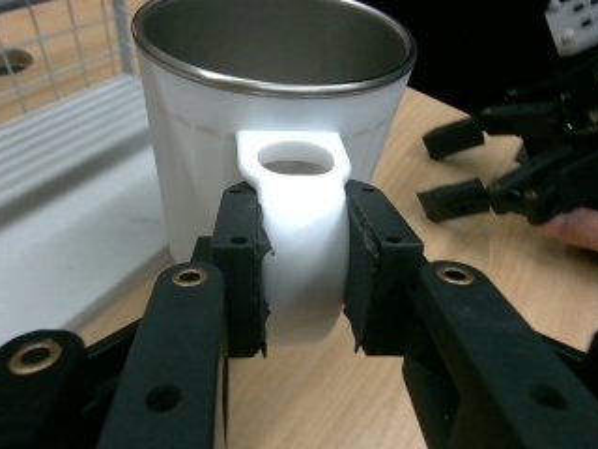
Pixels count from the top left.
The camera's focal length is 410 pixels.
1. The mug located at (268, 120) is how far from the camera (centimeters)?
10.0 centimeters
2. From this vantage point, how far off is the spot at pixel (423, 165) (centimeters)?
32.4 centimeters
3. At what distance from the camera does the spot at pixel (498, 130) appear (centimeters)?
29.4 centimeters
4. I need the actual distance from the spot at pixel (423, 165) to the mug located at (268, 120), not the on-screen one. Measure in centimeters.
24.8 centimeters
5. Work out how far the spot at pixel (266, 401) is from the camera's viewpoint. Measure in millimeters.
186 millimeters
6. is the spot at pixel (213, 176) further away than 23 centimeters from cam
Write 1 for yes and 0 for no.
0
